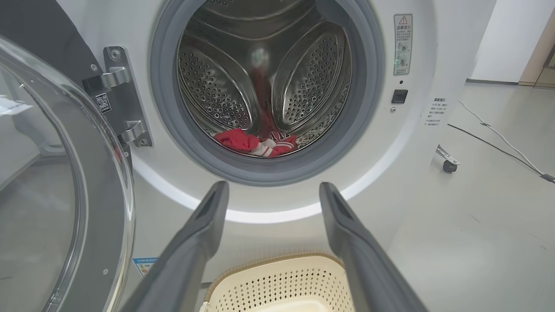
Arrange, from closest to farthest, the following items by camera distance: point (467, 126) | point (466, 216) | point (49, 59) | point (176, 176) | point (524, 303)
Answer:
1. point (49, 59)
2. point (176, 176)
3. point (524, 303)
4. point (466, 216)
5. point (467, 126)

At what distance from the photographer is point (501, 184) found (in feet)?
2.871

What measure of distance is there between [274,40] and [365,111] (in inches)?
12.84

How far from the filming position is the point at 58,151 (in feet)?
0.585

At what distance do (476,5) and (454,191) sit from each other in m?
0.780

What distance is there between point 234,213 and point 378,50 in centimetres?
33.3

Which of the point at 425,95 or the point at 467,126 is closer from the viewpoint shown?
the point at 425,95

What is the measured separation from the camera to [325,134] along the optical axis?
388 millimetres

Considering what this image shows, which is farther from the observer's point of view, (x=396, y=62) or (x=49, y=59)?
(x=396, y=62)

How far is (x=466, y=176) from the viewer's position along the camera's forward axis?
2.994ft

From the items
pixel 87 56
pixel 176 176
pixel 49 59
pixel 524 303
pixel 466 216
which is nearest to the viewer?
pixel 49 59

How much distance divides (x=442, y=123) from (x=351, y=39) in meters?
0.188

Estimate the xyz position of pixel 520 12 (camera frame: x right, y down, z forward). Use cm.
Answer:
(207.8, -123.2, 177.8)

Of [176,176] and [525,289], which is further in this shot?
[525,289]

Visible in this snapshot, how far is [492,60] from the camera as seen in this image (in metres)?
2.021

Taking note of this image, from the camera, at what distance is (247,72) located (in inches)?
23.97

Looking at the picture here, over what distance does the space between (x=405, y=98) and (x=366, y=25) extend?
0.122 m

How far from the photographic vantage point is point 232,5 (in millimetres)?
499

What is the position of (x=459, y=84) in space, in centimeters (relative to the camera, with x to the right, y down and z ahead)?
(25.0, -9.8, 30.5)

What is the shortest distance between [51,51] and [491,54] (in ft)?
9.693

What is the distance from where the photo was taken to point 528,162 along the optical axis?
1.007 m

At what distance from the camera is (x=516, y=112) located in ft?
5.036

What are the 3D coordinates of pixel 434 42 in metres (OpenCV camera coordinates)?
(0.195, -0.141, 0.275)
